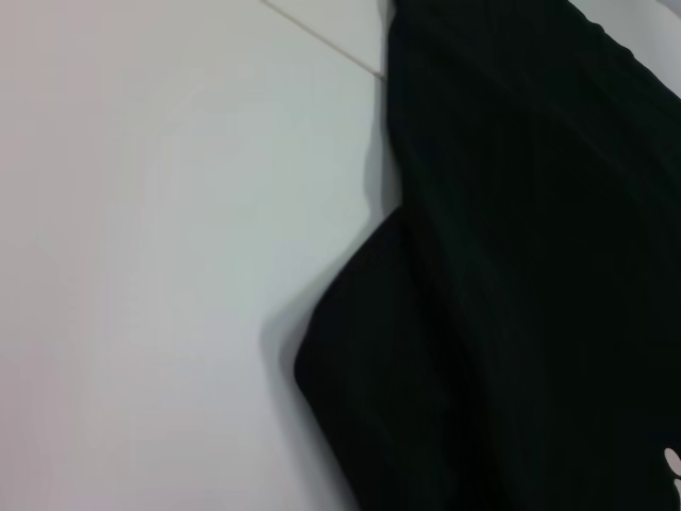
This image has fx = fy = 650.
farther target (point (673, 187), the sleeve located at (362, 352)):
Point (673, 187)
